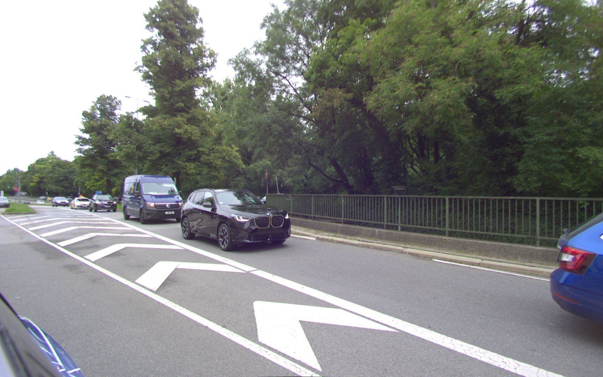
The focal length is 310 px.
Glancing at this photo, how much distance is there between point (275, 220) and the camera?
8.43 metres

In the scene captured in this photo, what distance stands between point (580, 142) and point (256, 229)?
10.8 meters

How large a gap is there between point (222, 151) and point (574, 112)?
2506 cm

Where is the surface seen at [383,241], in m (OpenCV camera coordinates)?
(2.47, 1.51, 8.93)

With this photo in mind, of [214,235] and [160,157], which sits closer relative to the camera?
[214,235]

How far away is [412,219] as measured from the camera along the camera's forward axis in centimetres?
1553

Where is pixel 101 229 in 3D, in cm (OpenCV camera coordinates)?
(-880, 184, 1415)

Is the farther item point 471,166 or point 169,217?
point 169,217

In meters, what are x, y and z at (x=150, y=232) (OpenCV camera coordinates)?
(-5.94, 1.79, 12.77)

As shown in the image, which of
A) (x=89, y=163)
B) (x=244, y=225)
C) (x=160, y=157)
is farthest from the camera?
(x=89, y=163)

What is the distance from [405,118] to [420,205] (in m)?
6.21

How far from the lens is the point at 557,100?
431 inches

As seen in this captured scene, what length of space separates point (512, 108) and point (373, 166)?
1033 cm

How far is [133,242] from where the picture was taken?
10.1 meters

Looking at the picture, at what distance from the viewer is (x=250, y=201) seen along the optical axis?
1019 centimetres

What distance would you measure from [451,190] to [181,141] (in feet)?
82.7

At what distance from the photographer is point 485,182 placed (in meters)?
12.8

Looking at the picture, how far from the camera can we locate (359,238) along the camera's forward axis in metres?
9.73

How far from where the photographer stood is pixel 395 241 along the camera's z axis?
8.70 metres

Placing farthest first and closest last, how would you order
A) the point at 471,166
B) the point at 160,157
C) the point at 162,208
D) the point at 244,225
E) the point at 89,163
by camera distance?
the point at 89,163, the point at 160,157, the point at 162,208, the point at 471,166, the point at 244,225

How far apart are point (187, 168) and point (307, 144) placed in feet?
45.0

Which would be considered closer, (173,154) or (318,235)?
(318,235)

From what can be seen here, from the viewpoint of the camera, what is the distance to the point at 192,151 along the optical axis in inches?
1159
